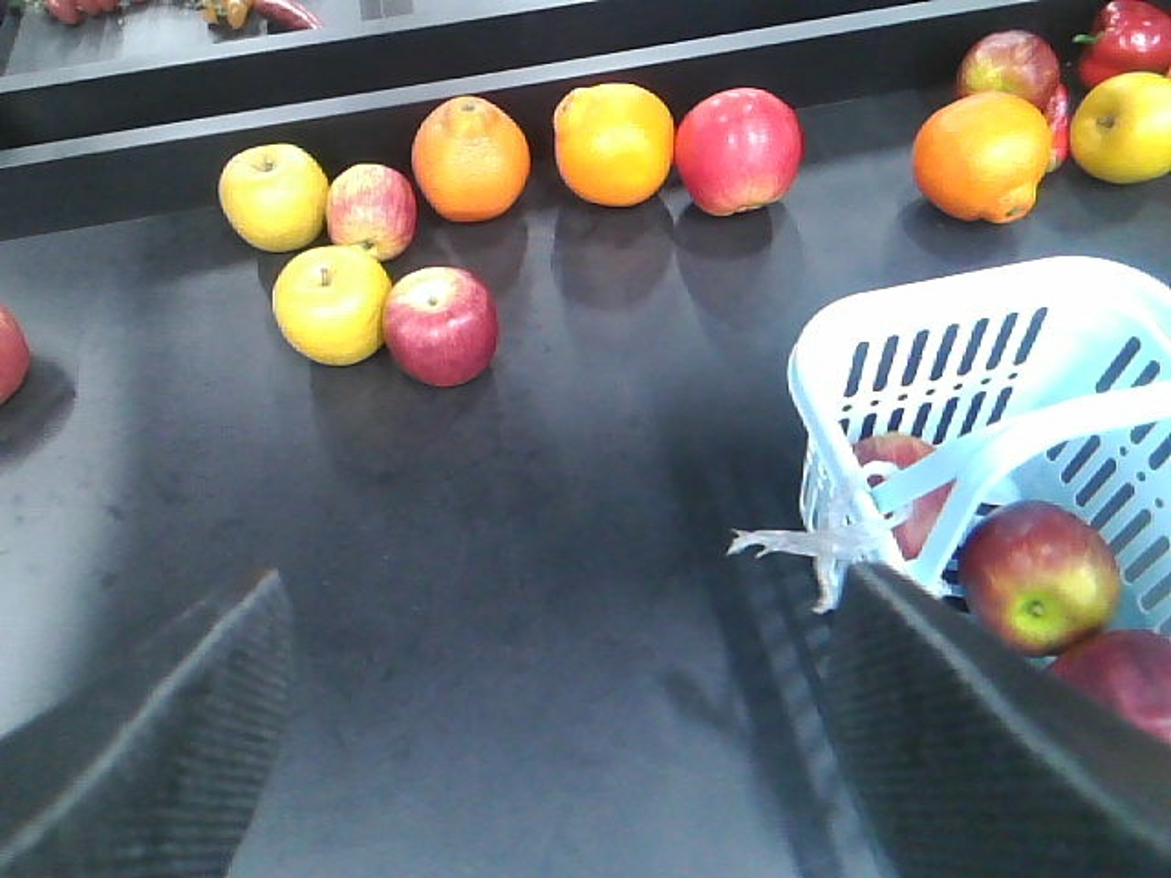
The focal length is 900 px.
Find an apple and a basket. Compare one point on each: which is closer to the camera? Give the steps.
Apple: pixel (741, 138), depth ≈ 65.3 cm
Basket: pixel (1031, 366), depth ≈ 51.0 cm
Depths: 51.0 < 65.3
Closer to the camera: basket
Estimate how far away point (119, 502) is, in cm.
58.8
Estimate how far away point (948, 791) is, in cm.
9.0
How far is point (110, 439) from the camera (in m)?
0.619
